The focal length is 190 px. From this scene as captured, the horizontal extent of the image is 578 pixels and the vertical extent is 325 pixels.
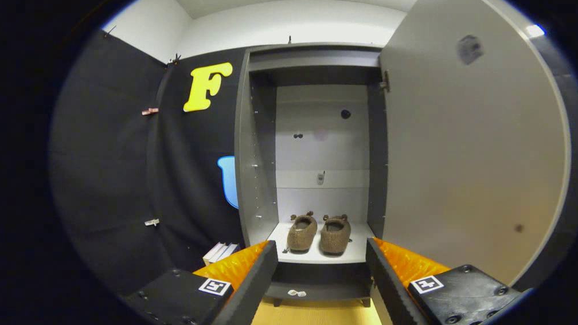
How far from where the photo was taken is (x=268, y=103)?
623 mm

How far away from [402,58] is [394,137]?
0.722 ft

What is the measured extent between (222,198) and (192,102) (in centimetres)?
62.5

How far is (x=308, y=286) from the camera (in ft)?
1.633

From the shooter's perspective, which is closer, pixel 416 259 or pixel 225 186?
pixel 416 259

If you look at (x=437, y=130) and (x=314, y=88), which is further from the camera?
(x=314, y=88)

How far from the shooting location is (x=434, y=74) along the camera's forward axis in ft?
0.650

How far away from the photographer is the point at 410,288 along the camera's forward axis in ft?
0.192

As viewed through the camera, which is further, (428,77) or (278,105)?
(278,105)

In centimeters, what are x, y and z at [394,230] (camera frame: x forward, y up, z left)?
(37.2, -19.0, -24.5)

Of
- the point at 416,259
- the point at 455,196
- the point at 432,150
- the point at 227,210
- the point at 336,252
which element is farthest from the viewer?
the point at 227,210

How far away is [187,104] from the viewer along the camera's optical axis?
922 millimetres

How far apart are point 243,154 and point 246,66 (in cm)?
27.4

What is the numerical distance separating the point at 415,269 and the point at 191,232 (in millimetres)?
1097

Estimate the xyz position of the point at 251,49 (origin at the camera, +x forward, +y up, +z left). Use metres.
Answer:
(0.442, 0.370, 0.126)

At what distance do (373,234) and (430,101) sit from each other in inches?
19.47

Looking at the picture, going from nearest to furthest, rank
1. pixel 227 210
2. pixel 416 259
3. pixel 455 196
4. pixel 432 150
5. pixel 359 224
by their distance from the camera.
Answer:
pixel 416 259, pixel 455 196, pixel 432 150, pixel 359 224, pixel 227 210

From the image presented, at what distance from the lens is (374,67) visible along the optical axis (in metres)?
0.437

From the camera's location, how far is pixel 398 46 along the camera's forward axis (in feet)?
0.984

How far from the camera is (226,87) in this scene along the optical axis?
91.4 centimetres

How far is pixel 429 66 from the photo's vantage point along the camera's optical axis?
0.206 m

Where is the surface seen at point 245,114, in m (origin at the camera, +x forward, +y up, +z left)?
(0.458, 0.137, 0.115)

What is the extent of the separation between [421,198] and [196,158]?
98.0 centimetres
